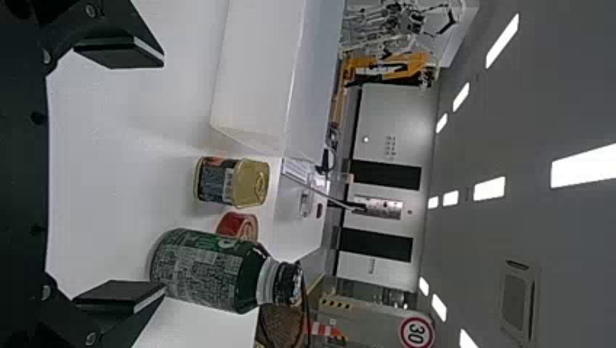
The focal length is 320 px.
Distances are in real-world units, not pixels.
* **spatial distance the spot at (359,264) to the spot at (567,174):** 6.63 m
* **measured distance the spot at (175,305) to the spot at (546,325):** 3.67 m
* **the spot at (567,174) camera depth:** 2.83 m
* **Euclidean the spot at (542,152)–the spot at (207,328):** 4.05 m
* **farthest of the spot at (175,305) and the spot at (374,218):** the spot at (374,218)
* **camera depth of the spot at (359,264):** 8.86 m
